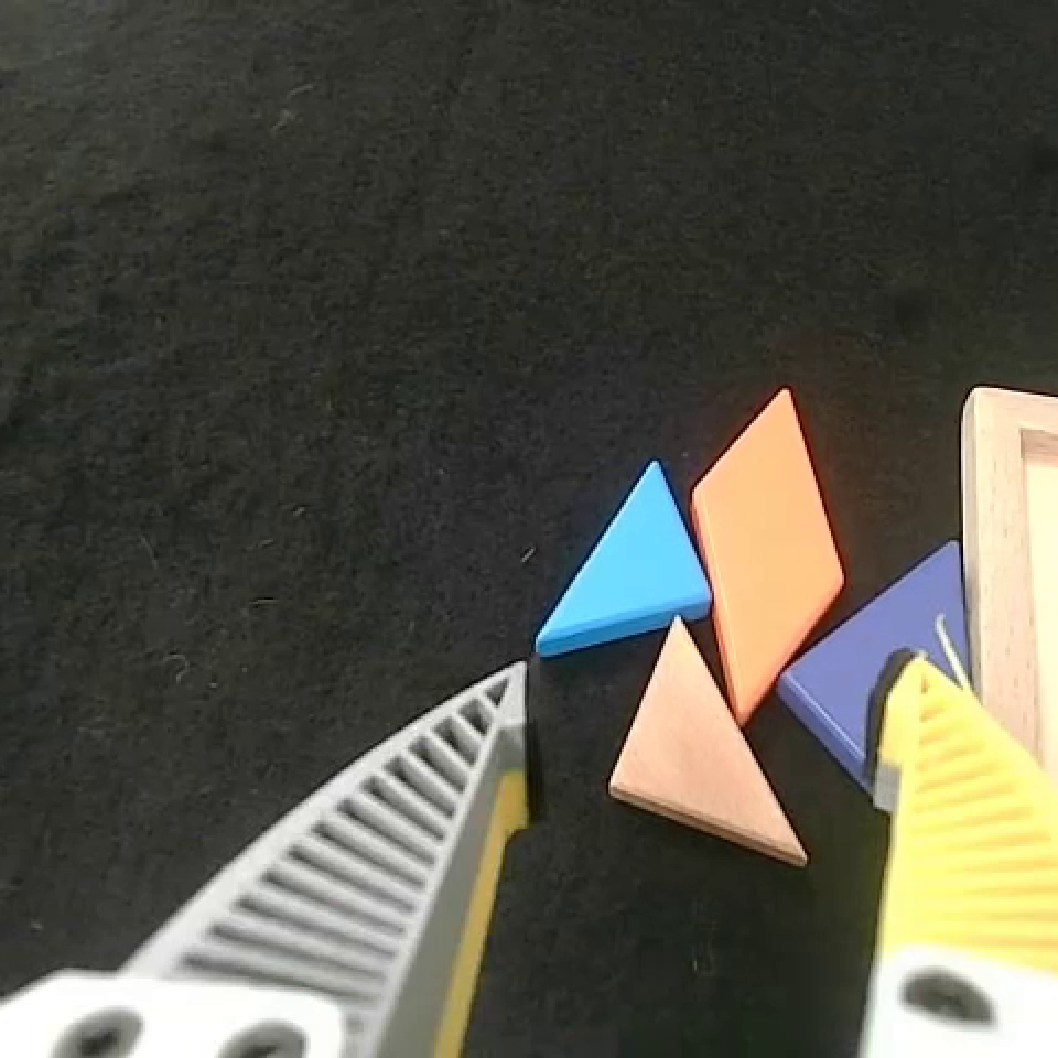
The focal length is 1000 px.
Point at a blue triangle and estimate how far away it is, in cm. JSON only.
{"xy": [624, 578], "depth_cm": 18.7}
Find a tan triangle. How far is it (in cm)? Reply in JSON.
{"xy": [704, 754], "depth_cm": 17.2}
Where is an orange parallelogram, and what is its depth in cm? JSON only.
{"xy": [763, 547], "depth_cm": 19.1}
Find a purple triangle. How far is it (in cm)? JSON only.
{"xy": [849, 666], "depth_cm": 18.0}
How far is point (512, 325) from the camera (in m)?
0.230
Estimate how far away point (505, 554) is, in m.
0.200
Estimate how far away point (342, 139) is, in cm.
25.9
